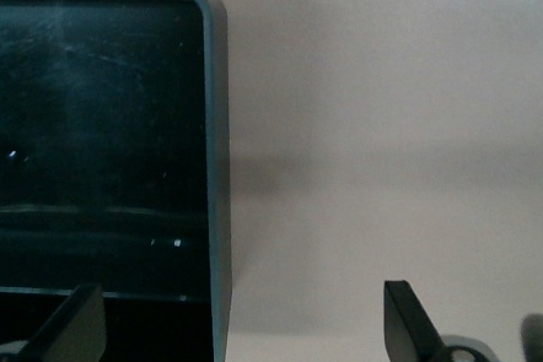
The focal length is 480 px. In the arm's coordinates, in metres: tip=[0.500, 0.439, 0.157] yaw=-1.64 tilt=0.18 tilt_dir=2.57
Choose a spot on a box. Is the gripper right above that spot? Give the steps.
Box: pixel (55, 114)
Spot straight below the gripper: (278, 140)
Gap right in the image: about -0.144 m
Gap up in the image: about 0.022 m
Image right, in the arm's axes = (cos(yaw), sin(yaw)) = (cos(-1.64), sin(-1.64)) = (-0.069, -0.998)
Image up, in the arm's axes = (-sin(yaw), cos(yaw)) = (0.998, -0.069)
Move = gap right * image right + gap up * image up = -0.144 * (-0.069, -0.998) + 0.022 * (0.998, -0.069) = (0.032, 0.142) m
Target = tip + move = (0.500, 0.439) + (0.032, 0.142) = (0.532, 0.581) m
Distance to move = sqrt(0.032^2 + 0.142^2) = 0.146 m
Lined up (within 0.02 m)? 0.146 >= 0.02, so no
